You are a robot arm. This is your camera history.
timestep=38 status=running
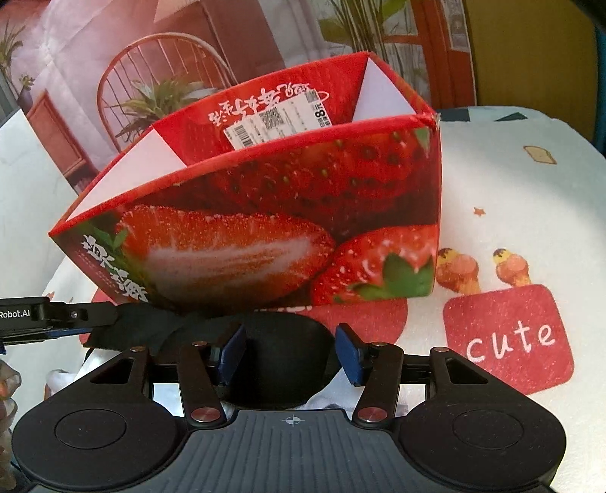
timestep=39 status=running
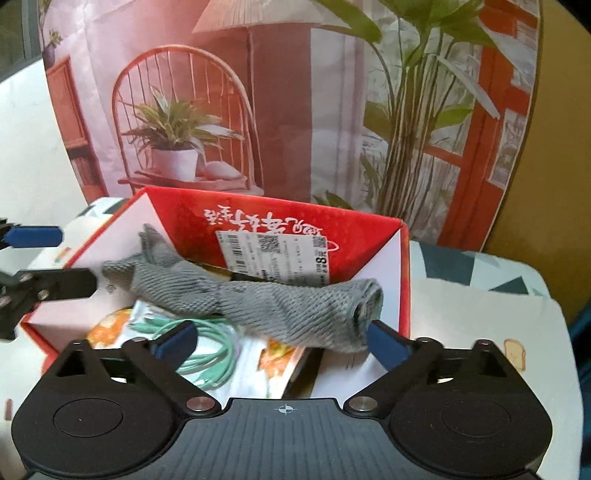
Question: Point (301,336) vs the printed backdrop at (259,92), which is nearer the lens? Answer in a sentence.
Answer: Of point (301,336) and the printed backdrop at (259,92), the camera is closer to point (301,336).

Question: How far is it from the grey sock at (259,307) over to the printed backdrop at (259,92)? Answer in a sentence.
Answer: The actual distance between the grey sock at (259,307) and the printed backdrop at (259,92) is close to 40.7 cm.

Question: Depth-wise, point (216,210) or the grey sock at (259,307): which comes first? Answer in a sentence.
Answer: Of point (216,210) and the grey sock at (259,307), the lower depth value goes to the grey sock at (259,307).

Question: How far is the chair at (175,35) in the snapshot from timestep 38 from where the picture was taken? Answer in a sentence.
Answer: Looking through the camera, the chair at (175,35) in the snapshot from timestep 38 is about 42.0 cm away.

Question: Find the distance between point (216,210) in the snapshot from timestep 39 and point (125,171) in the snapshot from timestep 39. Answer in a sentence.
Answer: distance from point (216,210) in the snapshot from timestep 39 to point (125,171) in the snapshot from timestep 39 is roughly 58.7 cm

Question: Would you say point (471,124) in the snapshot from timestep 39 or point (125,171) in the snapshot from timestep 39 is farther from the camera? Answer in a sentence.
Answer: Measured from the camera, the farther of point (471,124) in the snapshot from timestep 39 and point (125,171) in the snapshot from timestep 39 is point (125,171) in the snapshot from timestep 39.

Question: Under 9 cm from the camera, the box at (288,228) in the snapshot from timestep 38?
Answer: No

